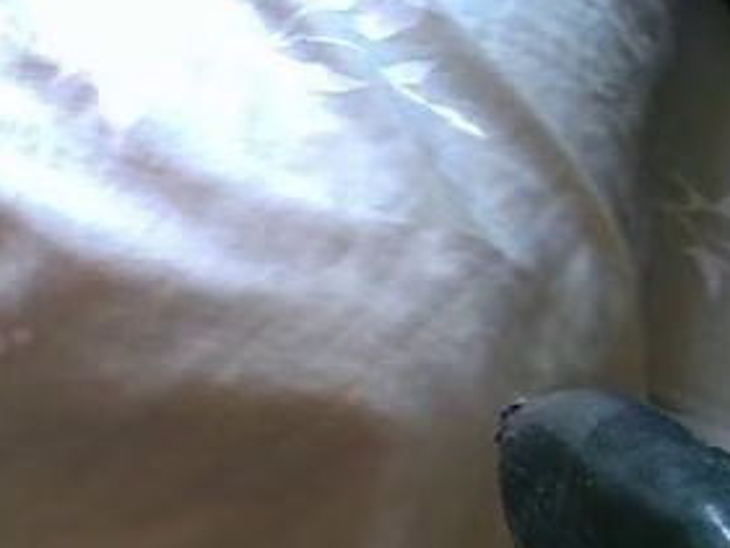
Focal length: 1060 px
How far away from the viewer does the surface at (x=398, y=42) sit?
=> About 293 millimeters.
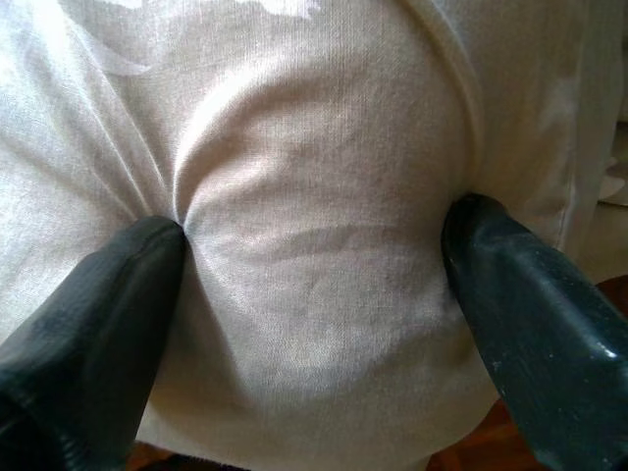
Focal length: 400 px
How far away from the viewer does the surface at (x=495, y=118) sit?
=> About 86 millimeters.
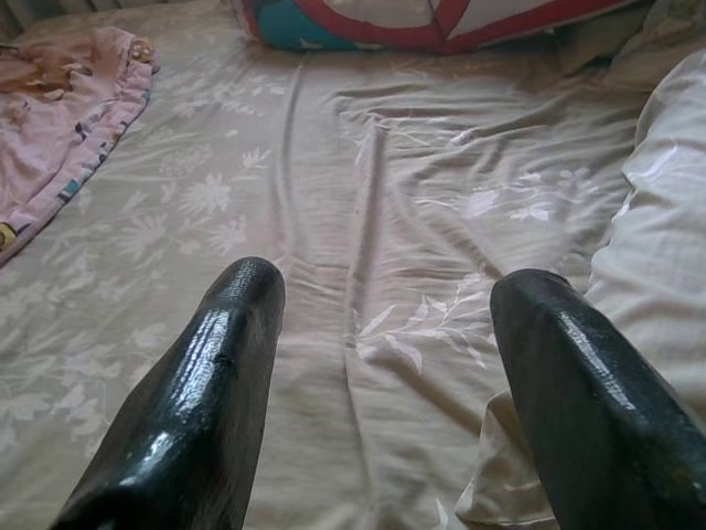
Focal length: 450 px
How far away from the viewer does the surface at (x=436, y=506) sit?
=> About 289 millimeters.
